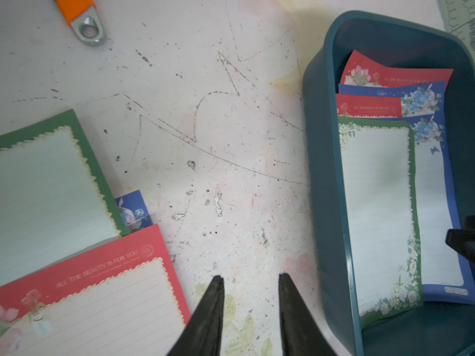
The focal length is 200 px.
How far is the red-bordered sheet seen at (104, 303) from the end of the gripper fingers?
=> About 0.158 m.
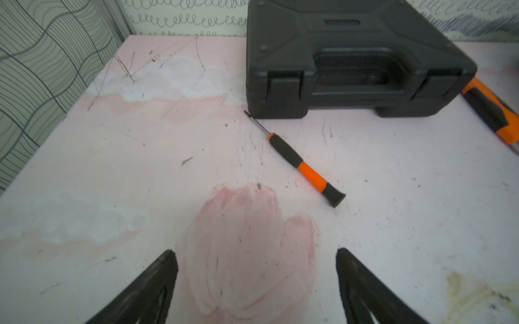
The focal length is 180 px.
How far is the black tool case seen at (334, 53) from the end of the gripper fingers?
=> About 0.202 m.
